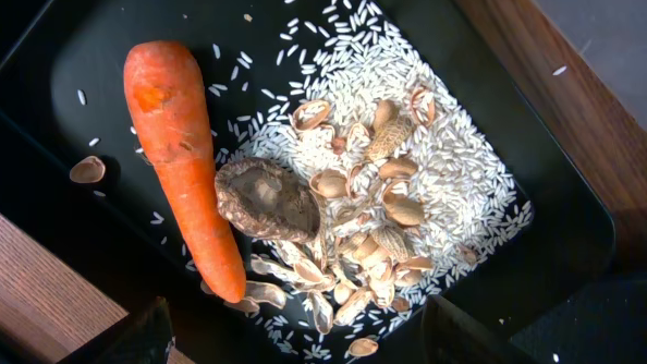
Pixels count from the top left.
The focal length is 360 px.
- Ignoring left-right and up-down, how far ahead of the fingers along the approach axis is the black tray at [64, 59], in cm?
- Looks like 10.4 centimeters.
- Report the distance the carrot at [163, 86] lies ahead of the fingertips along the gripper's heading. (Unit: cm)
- The carrot at [163, 86]: 7.4 centimeters.
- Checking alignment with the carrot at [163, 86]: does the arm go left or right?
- For the carrot at [163, 86], it's left.
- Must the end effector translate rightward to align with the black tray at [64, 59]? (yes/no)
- no
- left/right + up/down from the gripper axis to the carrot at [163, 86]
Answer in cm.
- It's 5.4 centimeters to the left and 4.7 centimeters up.
